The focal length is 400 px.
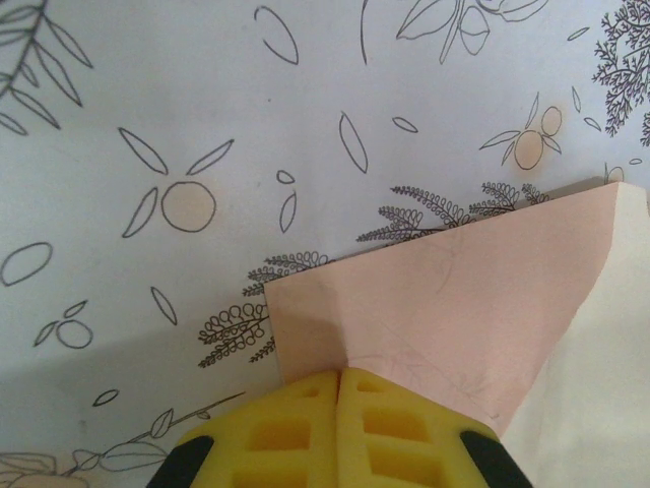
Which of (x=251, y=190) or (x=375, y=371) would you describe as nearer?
(x=251, y=190)

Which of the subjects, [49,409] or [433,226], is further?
[433,226]

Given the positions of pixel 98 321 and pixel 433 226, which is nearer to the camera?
pixel 98 321

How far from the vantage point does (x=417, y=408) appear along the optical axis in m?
0.071

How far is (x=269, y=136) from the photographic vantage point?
7.3 centimetres

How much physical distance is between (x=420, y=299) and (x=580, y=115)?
0.243 feet

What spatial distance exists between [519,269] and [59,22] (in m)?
0.113

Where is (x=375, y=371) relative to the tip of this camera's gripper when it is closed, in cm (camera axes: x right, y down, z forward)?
(0.9, -0.4, 0.1)

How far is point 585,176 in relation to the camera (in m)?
0.122

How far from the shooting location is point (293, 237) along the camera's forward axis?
8.0 centimetres

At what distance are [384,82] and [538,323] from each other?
86 millimetres

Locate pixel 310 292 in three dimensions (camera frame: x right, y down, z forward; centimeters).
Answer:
(-0.4, 1.0, 8.4)

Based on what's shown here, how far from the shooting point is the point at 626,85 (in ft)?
0.396

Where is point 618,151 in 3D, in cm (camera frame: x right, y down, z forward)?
(9.4, -3.0, 12.7)

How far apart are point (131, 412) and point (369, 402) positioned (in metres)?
0.044

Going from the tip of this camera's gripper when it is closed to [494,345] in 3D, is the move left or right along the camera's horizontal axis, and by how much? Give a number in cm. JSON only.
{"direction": "right", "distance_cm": 4.5}

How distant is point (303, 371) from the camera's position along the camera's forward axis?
0.288 feet

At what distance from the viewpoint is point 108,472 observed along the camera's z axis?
74 mm

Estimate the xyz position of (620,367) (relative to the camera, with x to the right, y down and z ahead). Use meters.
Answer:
(0.115, 0.048, 0.154)

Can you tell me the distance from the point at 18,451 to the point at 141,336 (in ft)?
0.087

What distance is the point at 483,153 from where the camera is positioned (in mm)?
99

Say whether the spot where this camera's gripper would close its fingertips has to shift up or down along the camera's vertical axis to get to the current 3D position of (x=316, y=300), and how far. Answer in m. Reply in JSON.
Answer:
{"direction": "up", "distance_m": 0.022}

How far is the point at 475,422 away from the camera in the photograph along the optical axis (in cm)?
6.6

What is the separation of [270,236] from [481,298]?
2.38 inches

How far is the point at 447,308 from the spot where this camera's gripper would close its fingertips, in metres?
0.034
